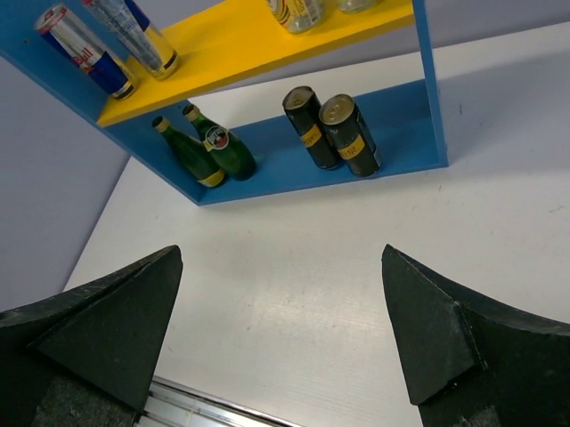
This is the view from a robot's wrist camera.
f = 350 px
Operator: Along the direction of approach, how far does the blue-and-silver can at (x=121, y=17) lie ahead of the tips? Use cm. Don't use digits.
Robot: Thirty-nine centimetres.
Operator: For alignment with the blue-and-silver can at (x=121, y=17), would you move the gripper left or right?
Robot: Left.
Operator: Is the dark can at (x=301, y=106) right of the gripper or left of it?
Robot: Right.
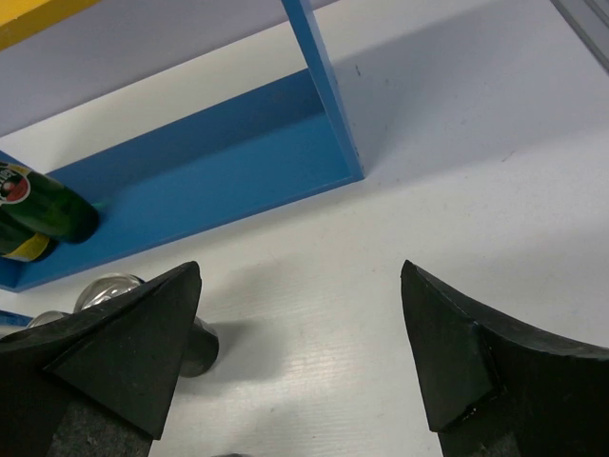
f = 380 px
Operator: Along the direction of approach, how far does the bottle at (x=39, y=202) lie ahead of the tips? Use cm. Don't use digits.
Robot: Twenty-two centimetres.
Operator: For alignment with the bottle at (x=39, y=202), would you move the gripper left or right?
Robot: Left.
